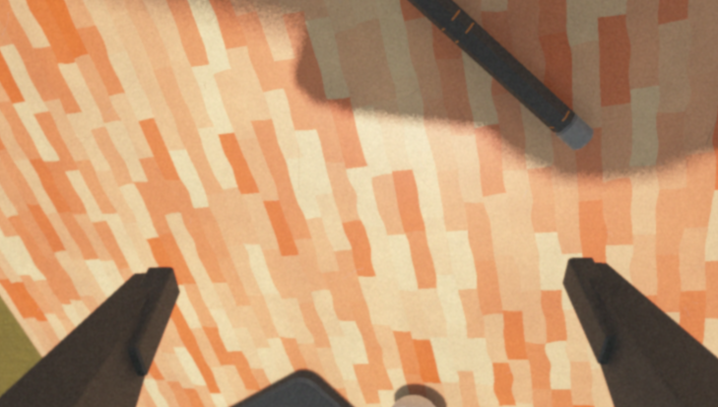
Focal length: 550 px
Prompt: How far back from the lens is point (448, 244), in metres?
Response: That's 0.240 metres.

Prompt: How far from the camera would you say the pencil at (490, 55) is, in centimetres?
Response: Maybe 18.5 centimetres.

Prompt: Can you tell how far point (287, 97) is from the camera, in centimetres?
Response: That's 22.4 centimetres.

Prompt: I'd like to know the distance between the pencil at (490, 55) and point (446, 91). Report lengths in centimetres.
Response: About 2.5 centimetres apart.

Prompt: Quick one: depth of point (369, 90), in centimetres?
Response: The depth is 21.3 centimetres.

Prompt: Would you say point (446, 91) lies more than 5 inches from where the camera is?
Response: Yep

